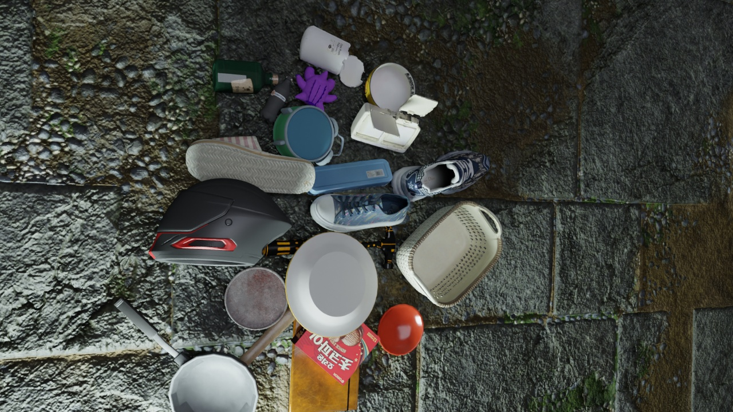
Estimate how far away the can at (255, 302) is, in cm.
110.5
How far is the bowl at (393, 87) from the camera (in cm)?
121.7
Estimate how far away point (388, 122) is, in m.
1.113
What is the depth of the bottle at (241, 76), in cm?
109.6
